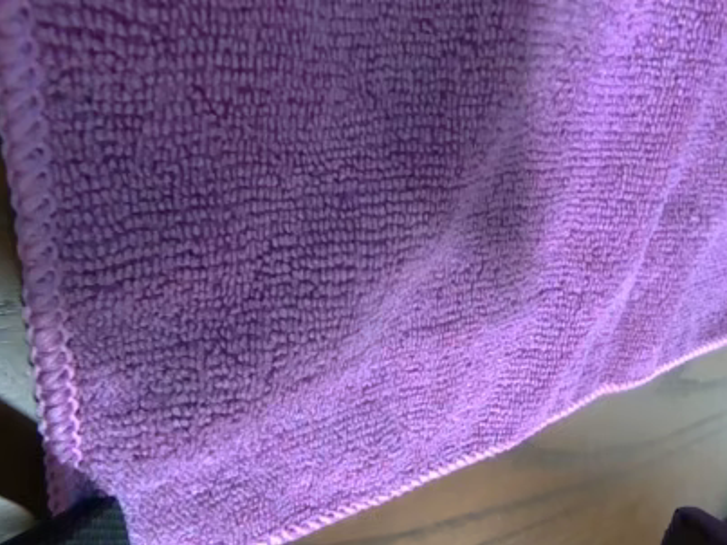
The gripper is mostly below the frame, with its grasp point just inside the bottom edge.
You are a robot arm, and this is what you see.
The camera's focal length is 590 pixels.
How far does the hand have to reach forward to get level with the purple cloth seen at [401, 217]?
2.2 cm

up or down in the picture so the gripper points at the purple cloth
up

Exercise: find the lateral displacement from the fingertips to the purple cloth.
right 0.3 cm

